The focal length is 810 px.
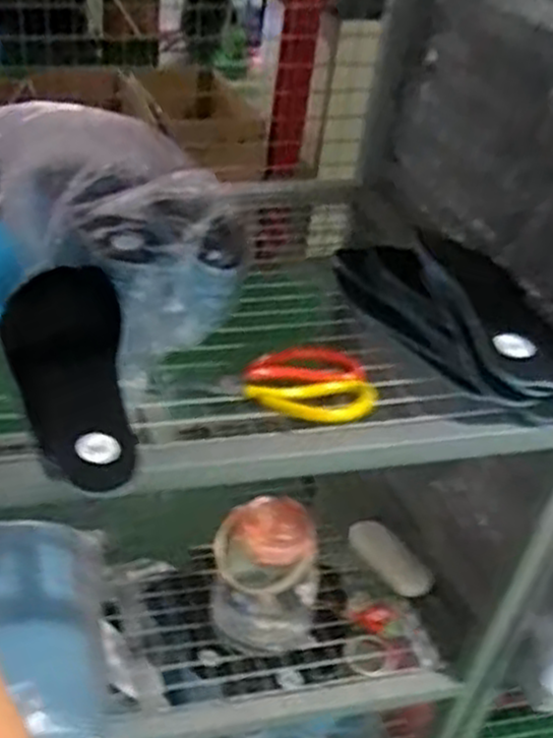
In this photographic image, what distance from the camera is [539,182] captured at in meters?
0.886

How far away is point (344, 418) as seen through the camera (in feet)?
2.246

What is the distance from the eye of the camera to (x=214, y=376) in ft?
2.346

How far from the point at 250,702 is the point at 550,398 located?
45.0 centimetres

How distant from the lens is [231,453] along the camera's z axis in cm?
63.3

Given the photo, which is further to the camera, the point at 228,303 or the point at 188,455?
the point at 228,303

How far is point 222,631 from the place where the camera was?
0.920 meters

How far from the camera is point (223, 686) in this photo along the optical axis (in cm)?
86.8

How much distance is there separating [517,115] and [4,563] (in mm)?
698

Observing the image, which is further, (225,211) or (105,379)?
(225,211)

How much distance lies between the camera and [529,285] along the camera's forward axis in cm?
84.6

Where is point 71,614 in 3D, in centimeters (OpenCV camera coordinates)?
(-19.8, 23.6, 74.2)

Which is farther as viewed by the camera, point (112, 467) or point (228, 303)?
point (228, 303)

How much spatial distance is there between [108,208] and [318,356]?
0.235 meters

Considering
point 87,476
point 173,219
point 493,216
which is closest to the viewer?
point 87,476

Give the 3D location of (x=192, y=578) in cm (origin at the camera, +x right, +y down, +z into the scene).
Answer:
(-10.6, 26.4, 98.8)

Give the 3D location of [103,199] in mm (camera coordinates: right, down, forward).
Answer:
(-163, -152, 773)

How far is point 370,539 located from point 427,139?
1.615 feet

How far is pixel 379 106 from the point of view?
3.716 ft

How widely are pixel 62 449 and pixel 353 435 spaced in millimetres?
236

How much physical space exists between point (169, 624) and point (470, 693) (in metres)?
0.361

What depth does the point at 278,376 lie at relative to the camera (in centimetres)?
72.6

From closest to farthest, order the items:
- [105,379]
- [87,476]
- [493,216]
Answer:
1. [87,476]
2. [105,379]
3. [493,216]
